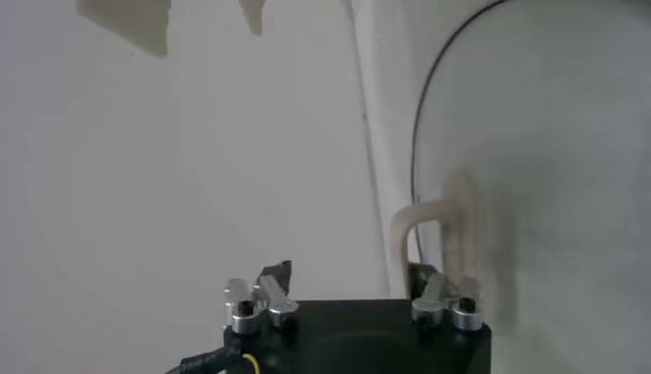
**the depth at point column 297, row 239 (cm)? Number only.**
52.0

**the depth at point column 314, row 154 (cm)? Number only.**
50.5

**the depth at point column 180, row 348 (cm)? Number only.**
52.7

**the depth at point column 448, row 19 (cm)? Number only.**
22.1

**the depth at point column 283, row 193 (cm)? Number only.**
50.9

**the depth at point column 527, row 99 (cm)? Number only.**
16.2

